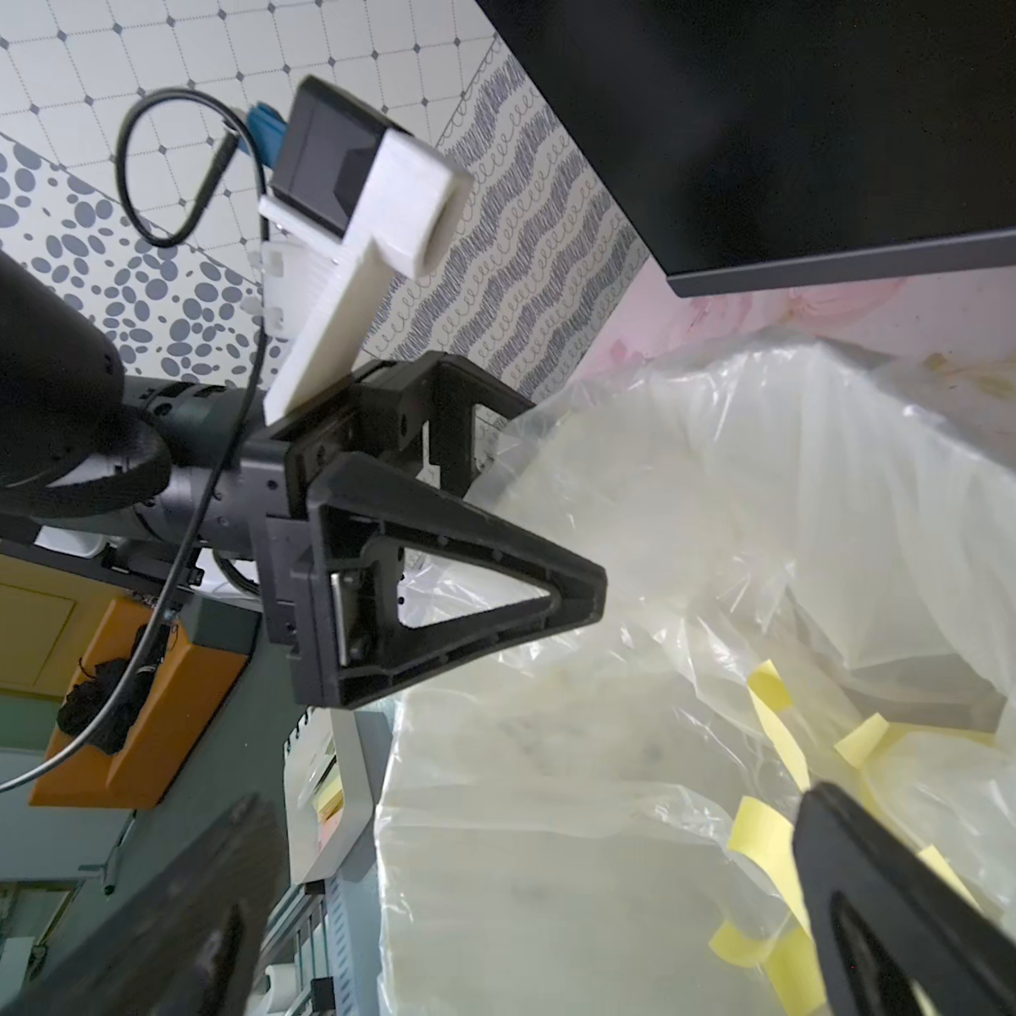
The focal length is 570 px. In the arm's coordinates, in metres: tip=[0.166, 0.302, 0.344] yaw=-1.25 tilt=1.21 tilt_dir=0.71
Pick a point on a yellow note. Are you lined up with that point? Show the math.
Yellow note: pixel (772, 852)
Going straight down, the gripper lands at: (997, 879)
Gap right in the image: about -0.006 m
Gap up in the image: about 0.001 m
Image right, in the arm's axes = (cos(yaw), sin(yaw)) = (cos(-1.25), sin(-1.25)) = (0.315, -0.949)
Image up, in the arm's axes = (-sin(yaw), cos(yaw)) = (0.949, 0.315)
Move = gap right * image right + gap up * image up = -0.006 * (0.315, -0.949) + 0.001 * (0.949, 0.315) = (-0.001, 0.006) m
New position = tip + move = (0.166, 0.302) + (-0.001, 0.006) = (0.165, 0.308) m
Length of the move = sqrt((-0.001)^2 + 0.006^2) = 0.006 m
Lined up (within 0.02 m)? 0.006 < 0.02, so yes
